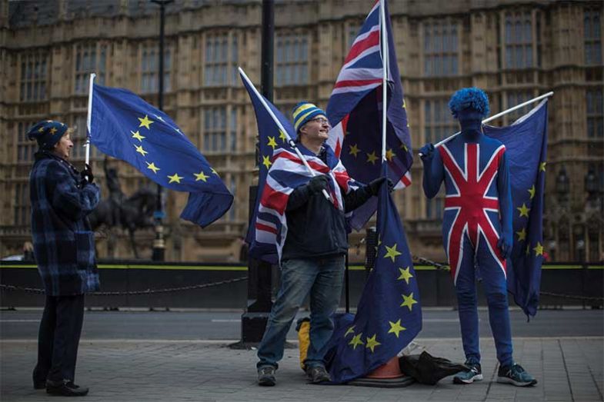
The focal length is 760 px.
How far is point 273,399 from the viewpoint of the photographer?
469cm

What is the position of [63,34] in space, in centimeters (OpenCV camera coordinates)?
(-1150, -801, 3666)

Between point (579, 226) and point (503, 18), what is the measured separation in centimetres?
949

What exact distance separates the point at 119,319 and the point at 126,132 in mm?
7092

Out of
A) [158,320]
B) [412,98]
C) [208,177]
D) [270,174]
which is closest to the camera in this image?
[270,174]

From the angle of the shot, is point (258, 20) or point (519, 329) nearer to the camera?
point (519, 329)

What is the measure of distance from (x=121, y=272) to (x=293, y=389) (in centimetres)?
1201

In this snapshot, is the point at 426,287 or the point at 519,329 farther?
the point at 426,287

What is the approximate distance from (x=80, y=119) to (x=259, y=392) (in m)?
33.3

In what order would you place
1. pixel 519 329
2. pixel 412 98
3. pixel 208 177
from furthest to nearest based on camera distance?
pixel 412 98 > pixel 519 329 > pixel 208 177

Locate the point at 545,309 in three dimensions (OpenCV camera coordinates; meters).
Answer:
(5.20, 2.31, 16.22)

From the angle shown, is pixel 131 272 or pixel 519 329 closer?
pixel 519 329

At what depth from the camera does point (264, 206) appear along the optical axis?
5461 mm

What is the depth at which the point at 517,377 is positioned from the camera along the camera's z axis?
17.1ft

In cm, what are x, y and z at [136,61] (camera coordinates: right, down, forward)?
(-790, -665, 3631)

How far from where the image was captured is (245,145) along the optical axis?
113 feet

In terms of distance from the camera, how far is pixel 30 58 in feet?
121

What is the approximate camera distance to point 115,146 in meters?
6.30

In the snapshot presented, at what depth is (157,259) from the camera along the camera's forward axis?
25234 mm

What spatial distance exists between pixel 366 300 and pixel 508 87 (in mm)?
28357

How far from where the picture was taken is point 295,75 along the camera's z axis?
3475 cm

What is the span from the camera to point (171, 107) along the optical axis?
118 ft

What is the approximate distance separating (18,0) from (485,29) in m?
19.4
